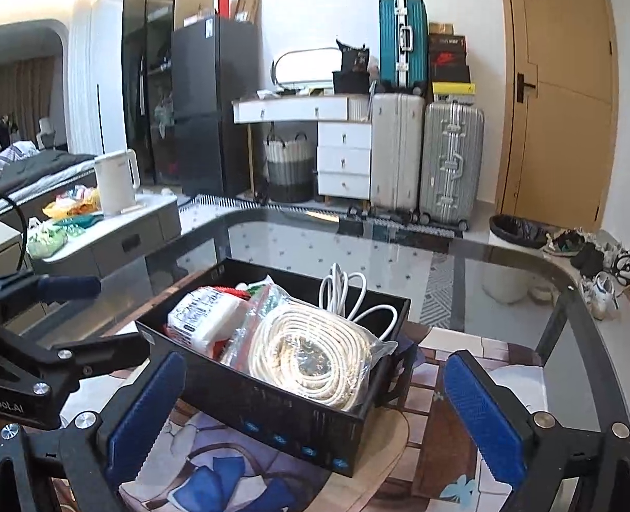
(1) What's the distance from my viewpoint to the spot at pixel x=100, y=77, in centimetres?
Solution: 236.7 cm
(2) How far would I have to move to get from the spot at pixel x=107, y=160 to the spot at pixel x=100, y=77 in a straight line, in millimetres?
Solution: 2600 mm
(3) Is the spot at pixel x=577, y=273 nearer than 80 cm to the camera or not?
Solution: no
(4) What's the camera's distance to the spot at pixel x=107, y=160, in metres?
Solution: 0.923 m
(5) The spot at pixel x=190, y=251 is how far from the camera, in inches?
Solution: 19.5 in
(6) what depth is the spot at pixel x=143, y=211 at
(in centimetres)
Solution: 101.1 cm
